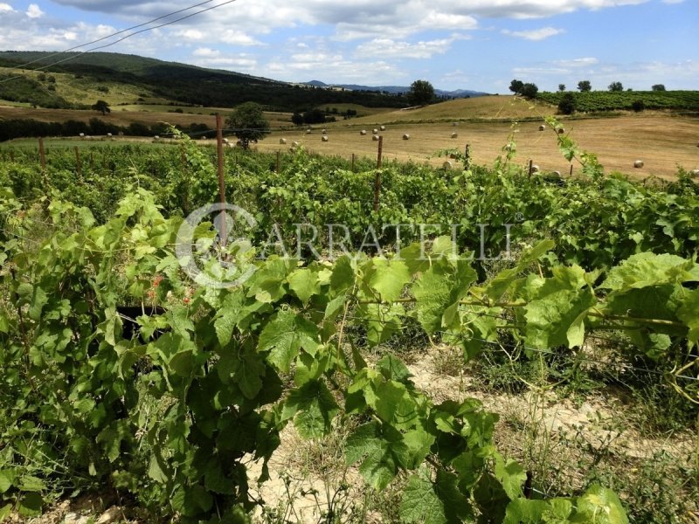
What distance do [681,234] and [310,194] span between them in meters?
5.45

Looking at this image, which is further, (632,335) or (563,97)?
(563,97)

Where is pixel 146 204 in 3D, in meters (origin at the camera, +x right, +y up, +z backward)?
(-0.98, 0.28, -2.28)

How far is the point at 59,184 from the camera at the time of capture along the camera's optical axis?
475 inches

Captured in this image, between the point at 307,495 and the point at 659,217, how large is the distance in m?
3.77

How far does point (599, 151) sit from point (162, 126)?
3402 centimetres

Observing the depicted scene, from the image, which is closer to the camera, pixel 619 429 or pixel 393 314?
pixel 393 314

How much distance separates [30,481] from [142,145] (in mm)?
31364

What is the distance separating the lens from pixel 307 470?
256cm

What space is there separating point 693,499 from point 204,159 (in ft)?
24.0

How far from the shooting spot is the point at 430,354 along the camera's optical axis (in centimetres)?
419

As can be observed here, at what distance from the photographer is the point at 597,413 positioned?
277 cm

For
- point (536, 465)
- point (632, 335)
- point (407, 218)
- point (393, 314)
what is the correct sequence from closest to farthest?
point (632, 335)
point (393, 314)
point (536, 465)
point (407, 218)

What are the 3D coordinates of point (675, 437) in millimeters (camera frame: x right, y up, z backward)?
(2098, -1126, -3027)

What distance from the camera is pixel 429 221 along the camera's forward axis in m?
6.12

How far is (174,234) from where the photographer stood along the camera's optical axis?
2.05 metres

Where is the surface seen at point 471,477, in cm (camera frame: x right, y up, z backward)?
(37, -65, -141)

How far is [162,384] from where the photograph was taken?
201 cm

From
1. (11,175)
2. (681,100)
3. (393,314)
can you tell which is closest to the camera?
(393,314)

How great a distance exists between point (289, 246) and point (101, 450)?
15.1 ft

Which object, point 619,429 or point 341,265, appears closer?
point 341,265

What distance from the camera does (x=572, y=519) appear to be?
1183 mm

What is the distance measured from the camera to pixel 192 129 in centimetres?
3991
